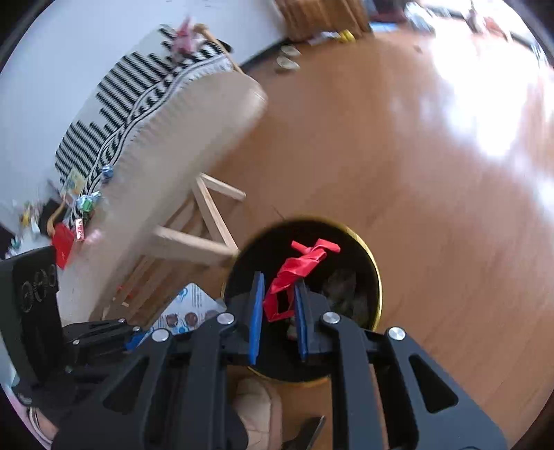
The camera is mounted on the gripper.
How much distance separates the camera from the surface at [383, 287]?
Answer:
18.2 inches
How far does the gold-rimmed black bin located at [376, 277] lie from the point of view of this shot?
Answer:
9.6 inches
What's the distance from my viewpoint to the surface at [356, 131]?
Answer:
27.9 inches
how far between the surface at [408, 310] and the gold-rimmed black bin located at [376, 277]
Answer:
11.1 inches
